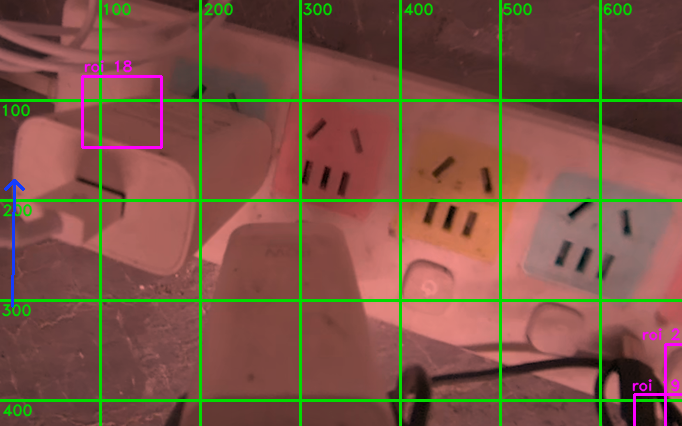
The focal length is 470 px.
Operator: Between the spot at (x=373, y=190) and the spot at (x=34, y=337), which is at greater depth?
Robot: spot at (x=34, y=337)
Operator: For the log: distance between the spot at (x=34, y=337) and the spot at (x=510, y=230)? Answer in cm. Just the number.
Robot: 22.5
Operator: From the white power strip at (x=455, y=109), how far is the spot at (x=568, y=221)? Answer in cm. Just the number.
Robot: 4.8
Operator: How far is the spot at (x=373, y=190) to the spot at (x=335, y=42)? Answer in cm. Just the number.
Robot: 5.5
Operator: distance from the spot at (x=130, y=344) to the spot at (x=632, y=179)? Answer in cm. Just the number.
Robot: 21.2
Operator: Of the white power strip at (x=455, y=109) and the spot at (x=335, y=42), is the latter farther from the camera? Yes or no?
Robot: yes
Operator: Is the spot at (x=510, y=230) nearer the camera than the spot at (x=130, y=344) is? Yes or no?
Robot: yes
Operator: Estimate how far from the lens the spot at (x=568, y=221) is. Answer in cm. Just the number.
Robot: 15.4
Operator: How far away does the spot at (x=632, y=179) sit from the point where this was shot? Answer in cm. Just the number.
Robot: 14.8
